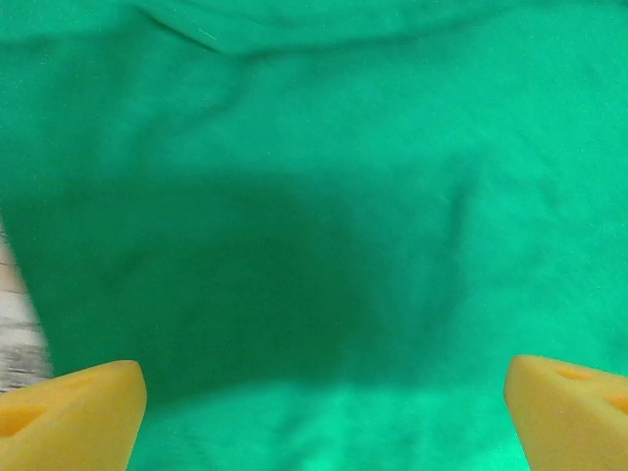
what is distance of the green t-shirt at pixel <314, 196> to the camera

0.160 metres.

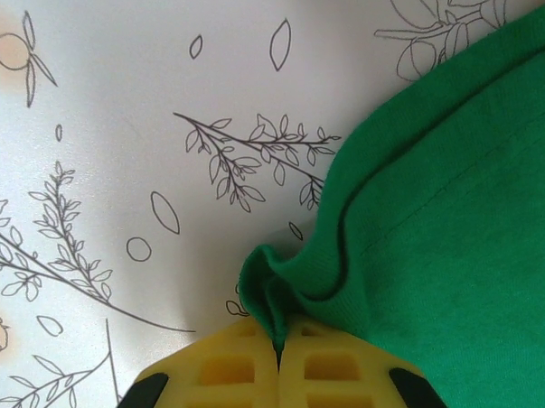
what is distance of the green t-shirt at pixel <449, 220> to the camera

0.088 metres.

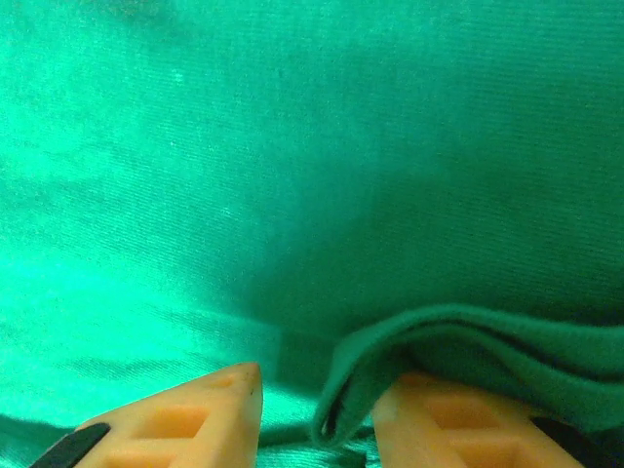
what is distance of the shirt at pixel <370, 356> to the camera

0.071 metres.

